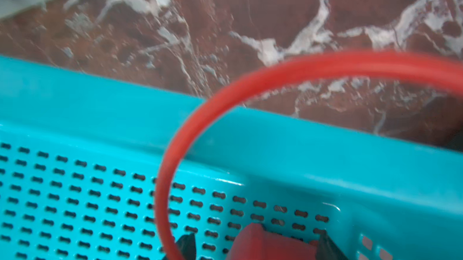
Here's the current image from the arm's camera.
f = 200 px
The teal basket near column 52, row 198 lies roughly 0.148 m from the fingertips.
